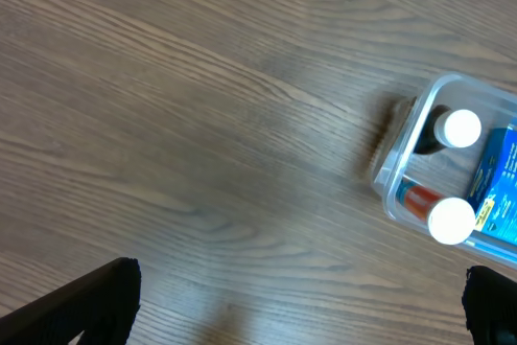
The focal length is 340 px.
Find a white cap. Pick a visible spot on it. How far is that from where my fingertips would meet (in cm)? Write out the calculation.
Where the fingertips would meet: pixel (297, 277), depth ≈ 9.5 cm
White cap: pixel (459, 123), depth ≈ 25.9 cm
Forward = object depth - fingertip depth = 25.9 - 9.5 = 16.4 cm
Right of the fingertips ≈ 12.2 cm
Down from the fingertips ≈ -6.0 cm
Straight-line distance = √(forward² + right² + down²) = √(16.4² + 12.2² + (-6.0)²) = 21.3 cm
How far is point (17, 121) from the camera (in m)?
0.349
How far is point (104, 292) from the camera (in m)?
0.079
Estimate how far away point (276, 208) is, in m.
0.374
